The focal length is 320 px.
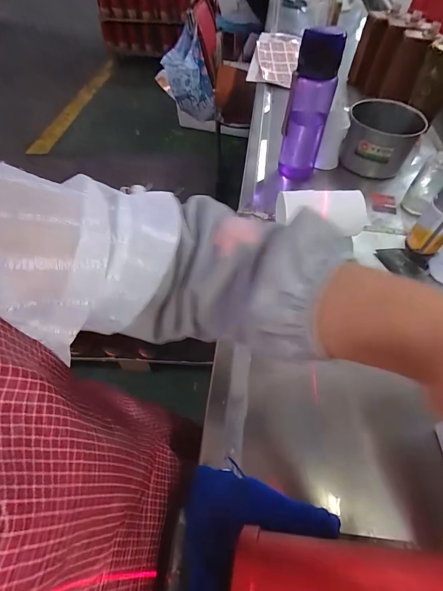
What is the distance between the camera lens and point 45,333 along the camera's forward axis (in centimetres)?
21.6

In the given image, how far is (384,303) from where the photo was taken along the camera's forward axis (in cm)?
17.1

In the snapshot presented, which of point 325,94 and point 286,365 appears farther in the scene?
point 325,94

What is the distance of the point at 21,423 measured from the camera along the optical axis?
16.6cm

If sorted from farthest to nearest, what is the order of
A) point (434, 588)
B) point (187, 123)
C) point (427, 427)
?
point (187, 123), point (427, 427), point (434, 588)

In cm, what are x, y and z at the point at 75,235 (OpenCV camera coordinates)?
(-8.9, -3.7, 19.5)

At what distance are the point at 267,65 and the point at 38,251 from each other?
96.5 centimetres

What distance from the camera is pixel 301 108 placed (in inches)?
22.59

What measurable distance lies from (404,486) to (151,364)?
828mm

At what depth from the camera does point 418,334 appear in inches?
6.21

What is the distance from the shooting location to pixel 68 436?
18.6 cm

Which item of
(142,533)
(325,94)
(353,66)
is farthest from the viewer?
(353,66)

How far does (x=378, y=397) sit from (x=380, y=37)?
2.960 ft

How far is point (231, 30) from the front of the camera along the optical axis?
1.984 metres

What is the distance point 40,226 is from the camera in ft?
0.596

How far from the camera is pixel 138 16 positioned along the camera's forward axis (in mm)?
2168

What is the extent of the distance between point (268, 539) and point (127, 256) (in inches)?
8.67

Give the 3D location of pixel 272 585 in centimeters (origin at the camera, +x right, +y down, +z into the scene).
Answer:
(3.1, 17.7, 19.3)

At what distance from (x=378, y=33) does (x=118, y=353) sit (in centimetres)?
110.5

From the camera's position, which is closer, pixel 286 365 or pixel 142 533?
pixel 142 533

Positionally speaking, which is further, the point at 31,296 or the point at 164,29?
the point at 164,29

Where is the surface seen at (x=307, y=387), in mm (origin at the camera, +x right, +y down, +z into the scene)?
(106, 113, 391)

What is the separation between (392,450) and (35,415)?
374 millimetres
